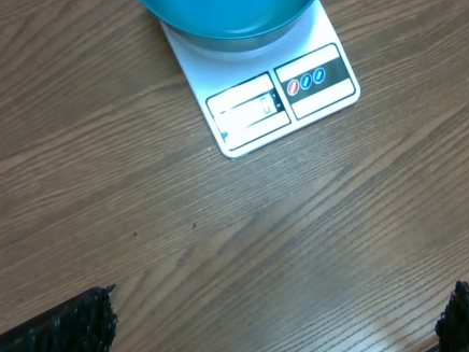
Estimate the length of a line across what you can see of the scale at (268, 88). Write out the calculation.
Physical span ≈ 15.1 cm
Opposite edges: (194, 93), (332, 28)
Span in the image = √((332 − 194)² + (93 − 28)²) = 153 px
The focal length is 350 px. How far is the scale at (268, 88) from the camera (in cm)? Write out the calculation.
Distance = focal length × physical span / span in the image = 350 × 15.1 / 153 = 34.5 cm
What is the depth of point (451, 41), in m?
0.376
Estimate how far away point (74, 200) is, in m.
0.340
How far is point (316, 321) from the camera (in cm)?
34.7
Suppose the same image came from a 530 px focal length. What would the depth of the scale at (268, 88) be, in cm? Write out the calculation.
Distance = focal length × physical span / span in the image = 530 × 15.1 / 153 = 52.3 cm
